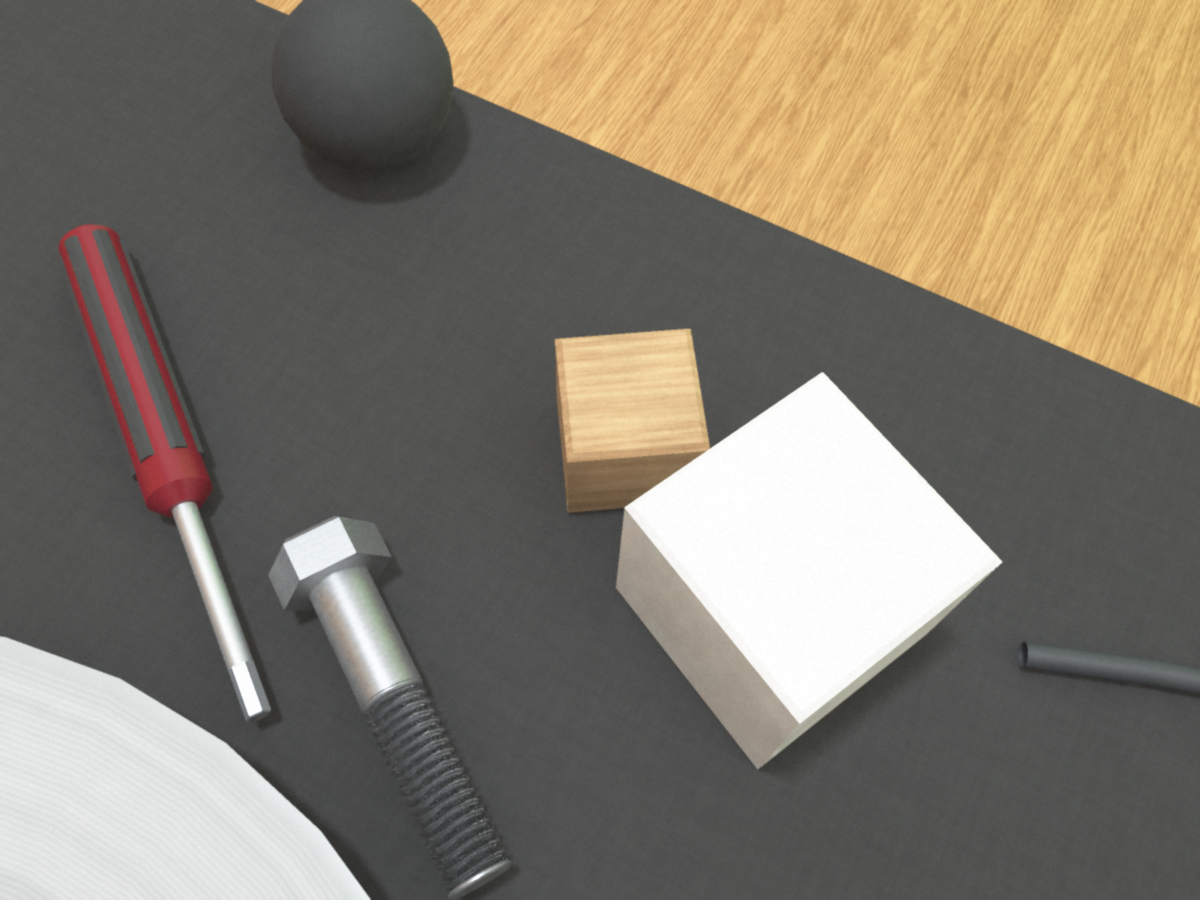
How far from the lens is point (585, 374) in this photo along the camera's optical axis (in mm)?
202

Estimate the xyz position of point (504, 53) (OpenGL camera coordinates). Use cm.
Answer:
(-11.4, 47.5, -128.9)

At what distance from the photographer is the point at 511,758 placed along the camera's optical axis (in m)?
0.197

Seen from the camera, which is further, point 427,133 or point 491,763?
point 427,133

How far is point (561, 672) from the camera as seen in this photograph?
204mm

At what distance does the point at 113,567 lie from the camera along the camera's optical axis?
211mm

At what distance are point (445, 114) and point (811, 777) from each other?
16.0 cm

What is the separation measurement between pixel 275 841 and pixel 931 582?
111 mm

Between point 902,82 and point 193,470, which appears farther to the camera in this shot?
point 902,82

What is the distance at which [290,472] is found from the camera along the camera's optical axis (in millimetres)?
220

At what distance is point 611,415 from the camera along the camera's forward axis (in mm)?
198

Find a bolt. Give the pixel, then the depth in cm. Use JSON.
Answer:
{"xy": [390, 692], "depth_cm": 18.7}

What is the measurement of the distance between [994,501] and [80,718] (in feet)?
0.578

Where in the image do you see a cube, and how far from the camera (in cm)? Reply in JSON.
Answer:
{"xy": [626, 414], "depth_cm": 19.8}

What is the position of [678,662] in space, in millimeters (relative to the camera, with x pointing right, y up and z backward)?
(15, -40, -201)

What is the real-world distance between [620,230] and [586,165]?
0.068 feet

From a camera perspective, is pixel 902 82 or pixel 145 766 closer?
pixel 145 766

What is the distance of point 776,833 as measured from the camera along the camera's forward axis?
192mm

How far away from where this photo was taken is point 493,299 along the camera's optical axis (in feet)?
0.787
